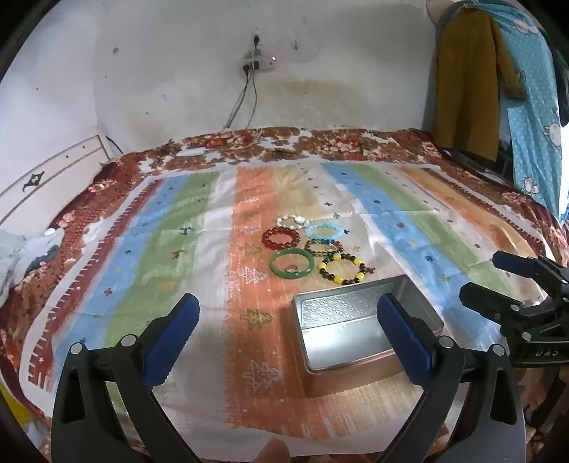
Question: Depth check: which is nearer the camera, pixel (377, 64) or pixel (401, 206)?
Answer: pixel (401, 206)

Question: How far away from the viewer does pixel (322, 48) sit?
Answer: 837 mm

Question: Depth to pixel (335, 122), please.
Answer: 1104 mm

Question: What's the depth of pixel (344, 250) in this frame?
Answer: 392 mm

